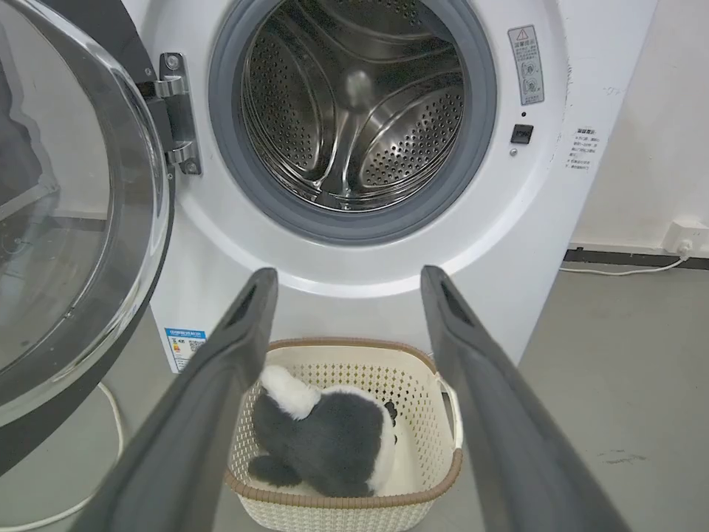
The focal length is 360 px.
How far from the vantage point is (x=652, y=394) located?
0.69 meters

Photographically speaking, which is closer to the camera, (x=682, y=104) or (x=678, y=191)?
(x=682, y=104)

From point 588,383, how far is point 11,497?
1.00 m

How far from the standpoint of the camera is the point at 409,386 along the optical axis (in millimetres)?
576

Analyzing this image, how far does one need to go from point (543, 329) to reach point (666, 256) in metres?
0.57

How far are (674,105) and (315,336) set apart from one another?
1043 mm

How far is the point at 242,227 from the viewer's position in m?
0.51

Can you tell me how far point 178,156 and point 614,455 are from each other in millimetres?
809

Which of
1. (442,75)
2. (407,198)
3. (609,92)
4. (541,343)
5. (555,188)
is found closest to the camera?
(609,92)

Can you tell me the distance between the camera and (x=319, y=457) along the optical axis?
473 mm

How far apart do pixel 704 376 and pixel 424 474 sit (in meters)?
0.70

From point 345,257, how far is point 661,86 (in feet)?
3.04

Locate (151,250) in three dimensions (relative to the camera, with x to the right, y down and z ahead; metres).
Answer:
(-0.177, -0.014, 0.314)

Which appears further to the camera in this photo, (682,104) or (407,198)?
(682,104)

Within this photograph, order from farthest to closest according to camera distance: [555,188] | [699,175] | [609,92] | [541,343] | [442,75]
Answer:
[699,175], [541,343], [442,75], [555,188], [609,92]

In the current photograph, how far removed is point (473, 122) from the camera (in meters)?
0.42

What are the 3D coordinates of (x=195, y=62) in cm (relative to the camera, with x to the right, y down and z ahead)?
(-18.1, -23.2, 39.9)

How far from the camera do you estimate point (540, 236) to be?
46.8 cm

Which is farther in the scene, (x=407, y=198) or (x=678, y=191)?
(x=678, y=191)

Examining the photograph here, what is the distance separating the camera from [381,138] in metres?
0.76

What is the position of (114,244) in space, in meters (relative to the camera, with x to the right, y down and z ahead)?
(-0.228, -0.021, 0.339)

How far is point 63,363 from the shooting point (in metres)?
0.27

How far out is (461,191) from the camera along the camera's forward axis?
1.519ft
